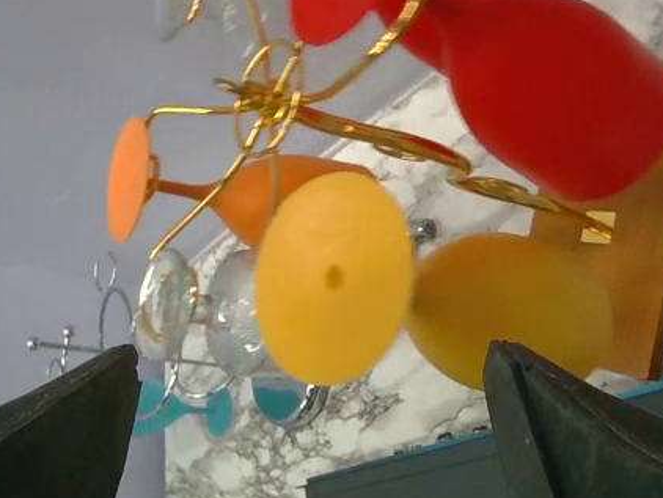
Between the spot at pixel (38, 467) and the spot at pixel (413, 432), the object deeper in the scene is the spot at pixel (413, 432).
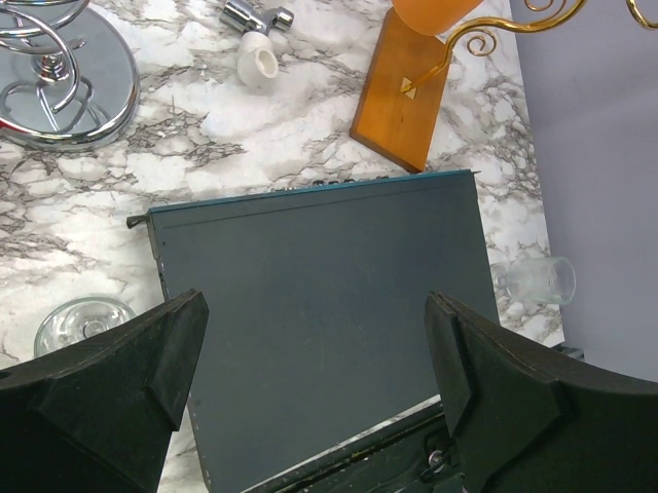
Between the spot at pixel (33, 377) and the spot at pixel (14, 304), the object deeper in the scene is the spot at pixel (14, 304).
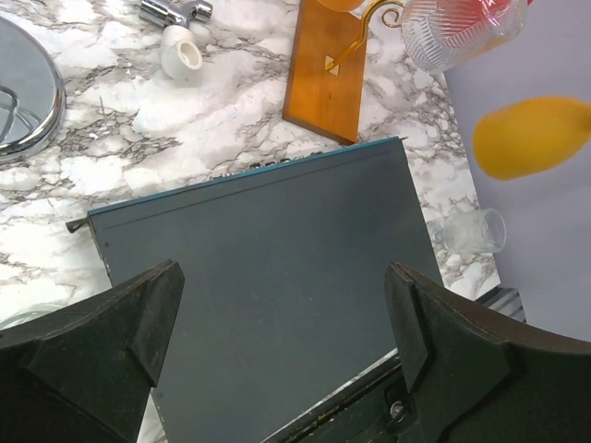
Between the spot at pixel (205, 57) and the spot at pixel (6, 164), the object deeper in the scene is the spot at pixel (205, 57).
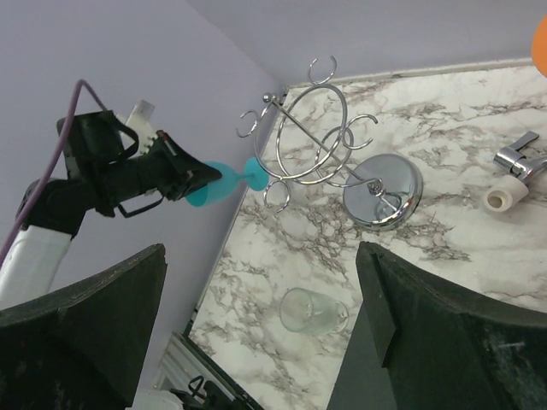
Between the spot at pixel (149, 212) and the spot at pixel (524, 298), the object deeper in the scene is the spot at pixel (149, 212).
